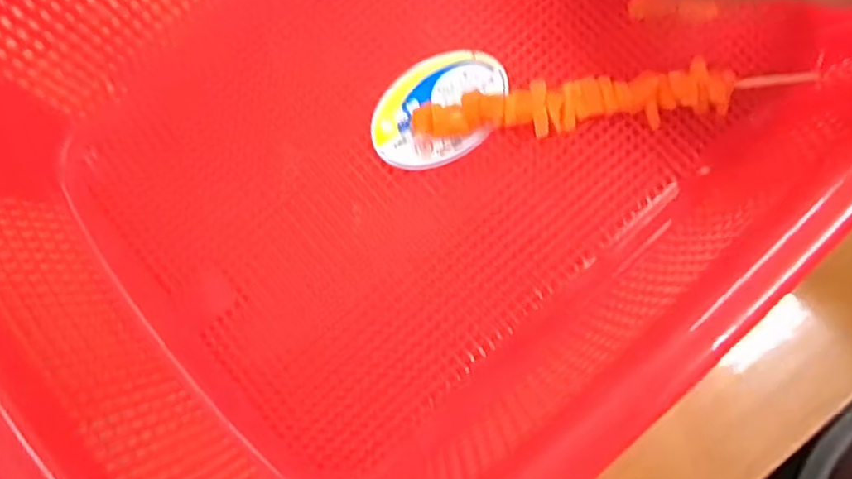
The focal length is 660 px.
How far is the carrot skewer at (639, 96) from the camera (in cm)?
24.8
